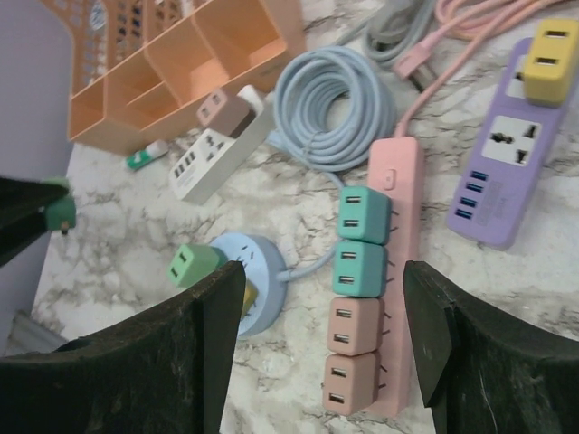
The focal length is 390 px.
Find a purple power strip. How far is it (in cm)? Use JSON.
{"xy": [519, 128], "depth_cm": 28.8}
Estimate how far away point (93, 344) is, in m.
0.07
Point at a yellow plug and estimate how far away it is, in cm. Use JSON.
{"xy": [552, 63], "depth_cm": 24.5}
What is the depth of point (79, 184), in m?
0.65
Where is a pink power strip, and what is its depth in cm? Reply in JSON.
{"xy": [397, 158], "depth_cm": 33.5}
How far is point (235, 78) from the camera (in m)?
0.43
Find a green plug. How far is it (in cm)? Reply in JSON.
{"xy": [197, 259], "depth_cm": 38.1}
